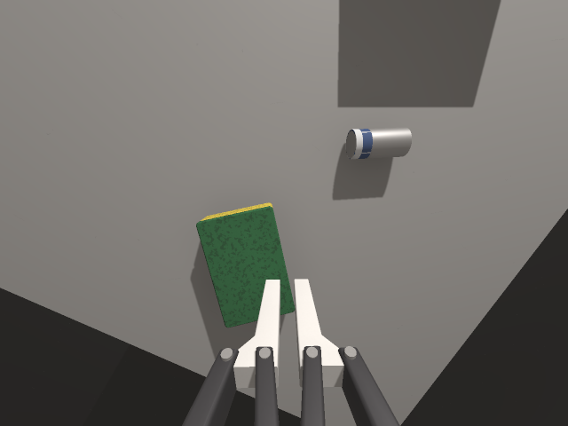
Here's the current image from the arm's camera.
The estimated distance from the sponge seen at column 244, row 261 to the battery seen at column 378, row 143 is 15.4 cm.
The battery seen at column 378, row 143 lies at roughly 18.9 cm from the camera.
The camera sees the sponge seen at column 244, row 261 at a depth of 19.0 cm.
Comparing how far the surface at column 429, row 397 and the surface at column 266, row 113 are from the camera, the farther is the surface at column 429, row 397.
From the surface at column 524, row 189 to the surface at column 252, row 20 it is 32.1 cm.
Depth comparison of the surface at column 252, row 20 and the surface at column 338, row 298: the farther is the surface at column 338, row 298.
